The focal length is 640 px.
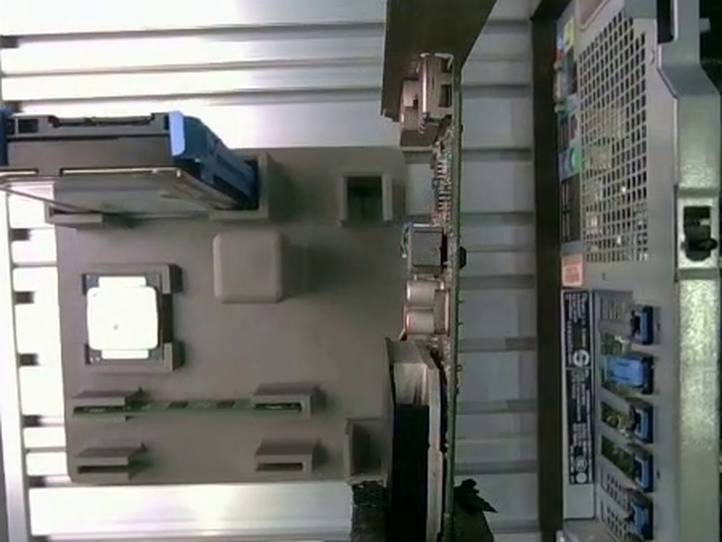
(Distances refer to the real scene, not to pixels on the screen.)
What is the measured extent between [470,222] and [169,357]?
0.670 feet

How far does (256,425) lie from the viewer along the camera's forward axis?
39.8 centimetres

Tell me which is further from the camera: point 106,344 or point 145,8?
point 145,8

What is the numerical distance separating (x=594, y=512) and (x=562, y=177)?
0.206 m

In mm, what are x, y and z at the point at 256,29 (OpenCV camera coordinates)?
(-65, -150, 408)

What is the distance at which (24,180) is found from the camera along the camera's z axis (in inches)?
10.24

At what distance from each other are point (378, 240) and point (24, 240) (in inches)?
8.98

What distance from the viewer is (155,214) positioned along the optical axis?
386 mm

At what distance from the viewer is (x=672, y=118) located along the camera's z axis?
230 mm

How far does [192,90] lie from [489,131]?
0.189 m

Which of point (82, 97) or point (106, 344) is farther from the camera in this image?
point (82, 97)

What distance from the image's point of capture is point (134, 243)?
0.401 meters

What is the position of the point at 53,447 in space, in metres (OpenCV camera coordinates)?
(-0.201, 0.116, 0.414)

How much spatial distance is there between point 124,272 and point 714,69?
1.228ft

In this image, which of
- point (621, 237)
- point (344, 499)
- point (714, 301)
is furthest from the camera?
point (344, 499)

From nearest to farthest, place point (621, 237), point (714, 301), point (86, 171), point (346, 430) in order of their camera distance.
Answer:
point (714, 301) < point (86, 171) < point (621, 237) < point (346, 430)

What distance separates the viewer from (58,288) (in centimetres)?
40.3

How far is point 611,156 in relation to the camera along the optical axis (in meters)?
0.296

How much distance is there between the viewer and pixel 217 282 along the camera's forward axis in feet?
0.853

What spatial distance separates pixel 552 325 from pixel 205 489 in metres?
0.244

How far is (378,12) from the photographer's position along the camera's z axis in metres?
0.405

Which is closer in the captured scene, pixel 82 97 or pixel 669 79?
pixel 669 79

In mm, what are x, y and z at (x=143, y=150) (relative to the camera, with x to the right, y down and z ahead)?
(-83, -46, 250)
